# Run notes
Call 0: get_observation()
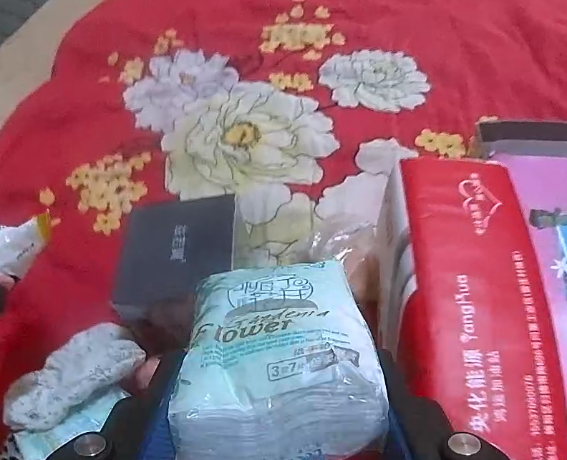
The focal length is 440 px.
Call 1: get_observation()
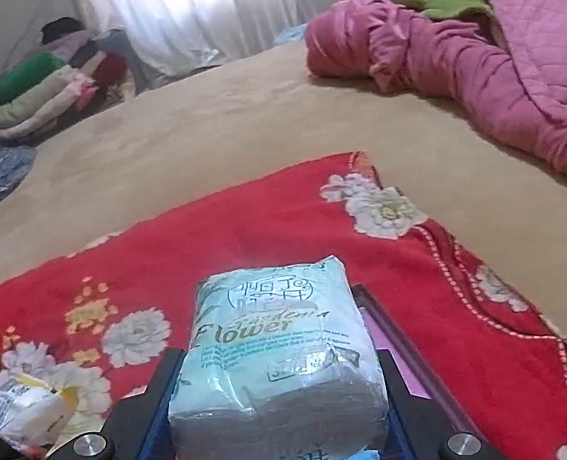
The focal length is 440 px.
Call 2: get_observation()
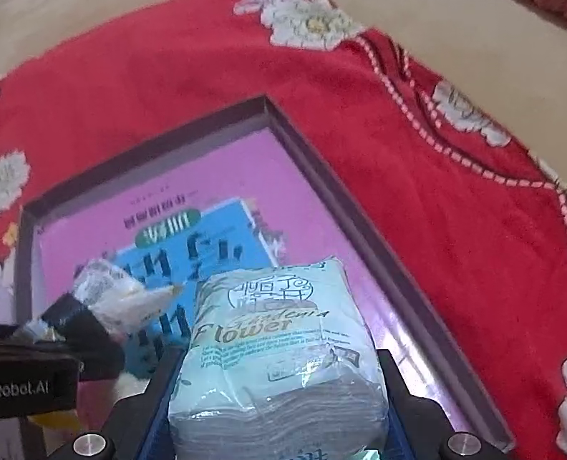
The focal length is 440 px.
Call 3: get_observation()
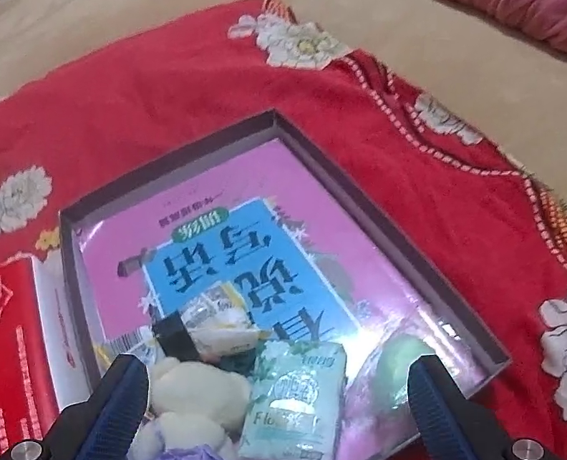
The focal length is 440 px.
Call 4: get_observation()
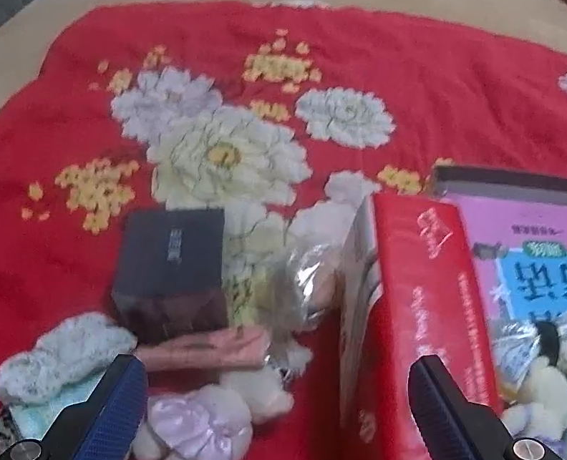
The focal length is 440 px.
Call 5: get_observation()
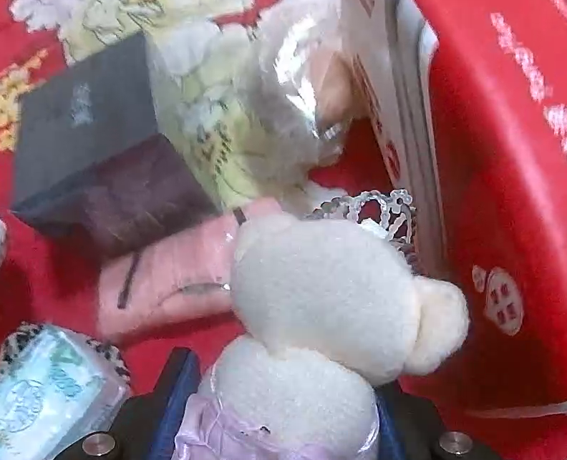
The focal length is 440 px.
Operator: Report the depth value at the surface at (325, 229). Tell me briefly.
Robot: The camera is 9.9 cm from the surface at (325, 229).
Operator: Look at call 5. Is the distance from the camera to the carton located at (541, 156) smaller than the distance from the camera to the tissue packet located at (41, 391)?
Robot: yes
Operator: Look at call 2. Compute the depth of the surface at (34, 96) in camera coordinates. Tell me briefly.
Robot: 49.8 cm.
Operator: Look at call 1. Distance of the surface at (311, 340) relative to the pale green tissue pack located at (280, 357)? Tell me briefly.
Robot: It comes to 0.9 cm.
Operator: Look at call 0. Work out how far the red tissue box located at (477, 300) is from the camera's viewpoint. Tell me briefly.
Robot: Roughly 17.7 cm from the viewpoint.
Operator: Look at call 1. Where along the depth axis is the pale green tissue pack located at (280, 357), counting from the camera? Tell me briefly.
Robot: 9.9 cm.
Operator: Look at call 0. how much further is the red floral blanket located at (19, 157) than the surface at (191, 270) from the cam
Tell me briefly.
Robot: My estimate is 17.7 cm.
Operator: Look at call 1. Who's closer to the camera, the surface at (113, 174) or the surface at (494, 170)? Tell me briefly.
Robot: The surface at (494, 170), it seems.
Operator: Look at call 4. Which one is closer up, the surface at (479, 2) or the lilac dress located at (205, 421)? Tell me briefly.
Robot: The lilac dress located at (205, 421) is closer to the camera.
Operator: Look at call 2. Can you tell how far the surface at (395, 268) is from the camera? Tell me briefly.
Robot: The surface at (395, 268) sits about 23.0 cm away.
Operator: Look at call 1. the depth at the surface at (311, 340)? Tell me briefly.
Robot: About 10.2 cm.
